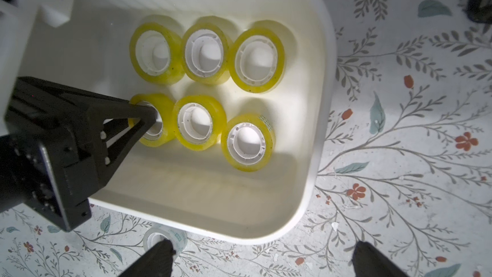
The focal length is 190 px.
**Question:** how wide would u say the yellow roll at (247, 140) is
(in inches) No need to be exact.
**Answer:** 2 in

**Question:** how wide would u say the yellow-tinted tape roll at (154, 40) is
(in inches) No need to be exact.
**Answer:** 2 in

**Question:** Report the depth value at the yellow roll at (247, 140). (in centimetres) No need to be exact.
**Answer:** 19 cm

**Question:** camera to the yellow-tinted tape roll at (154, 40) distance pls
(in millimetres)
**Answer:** 182 mm

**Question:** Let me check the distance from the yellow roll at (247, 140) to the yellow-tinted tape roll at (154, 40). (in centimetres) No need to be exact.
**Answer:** 12 cm

